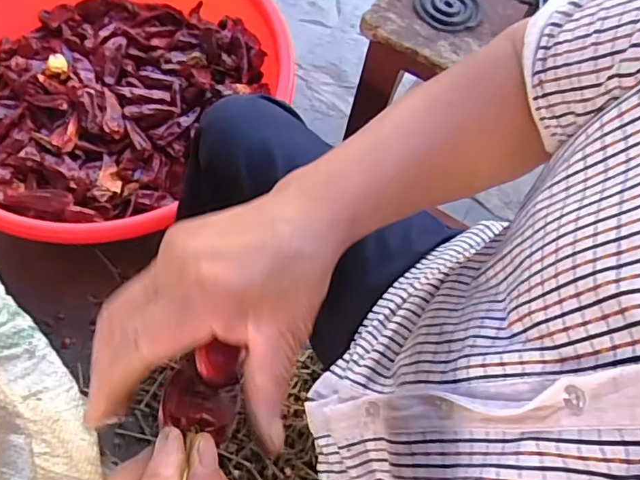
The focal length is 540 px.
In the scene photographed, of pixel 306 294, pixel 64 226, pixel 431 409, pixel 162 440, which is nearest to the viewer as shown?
pixel 162 440

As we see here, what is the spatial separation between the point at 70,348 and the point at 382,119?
2.365 ft

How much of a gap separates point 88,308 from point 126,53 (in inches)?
16.53

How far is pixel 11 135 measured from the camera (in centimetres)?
78.9

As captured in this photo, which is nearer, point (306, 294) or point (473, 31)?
point (306, 294)

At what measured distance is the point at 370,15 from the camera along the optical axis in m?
0.549

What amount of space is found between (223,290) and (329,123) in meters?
0.769

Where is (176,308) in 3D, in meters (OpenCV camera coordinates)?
(-0.065, 0.031, 0.243)

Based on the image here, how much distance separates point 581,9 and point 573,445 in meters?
0.234

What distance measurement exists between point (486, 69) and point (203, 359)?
247 mm

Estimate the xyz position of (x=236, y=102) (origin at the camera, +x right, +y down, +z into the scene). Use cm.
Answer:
(-8.1, -13.4, 52.2)

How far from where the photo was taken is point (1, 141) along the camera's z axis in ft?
2.630

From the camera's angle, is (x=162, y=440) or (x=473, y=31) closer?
(x=162, y=440)

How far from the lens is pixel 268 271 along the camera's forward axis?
25.8 cm

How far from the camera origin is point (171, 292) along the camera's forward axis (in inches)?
9.61

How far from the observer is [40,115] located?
81.1 centimetres

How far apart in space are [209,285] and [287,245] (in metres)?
0.044

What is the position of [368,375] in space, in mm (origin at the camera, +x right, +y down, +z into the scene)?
(35, 98, 394)

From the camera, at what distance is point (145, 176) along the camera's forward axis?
0.825m

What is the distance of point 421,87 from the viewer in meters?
0.339

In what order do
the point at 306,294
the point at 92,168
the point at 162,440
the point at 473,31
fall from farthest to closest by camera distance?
the point at 92,168
the point at 473,31
the point at 306,294
the point at 162,440

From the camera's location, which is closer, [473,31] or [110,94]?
[473,31]

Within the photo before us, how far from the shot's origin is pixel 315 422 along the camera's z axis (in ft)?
1.431
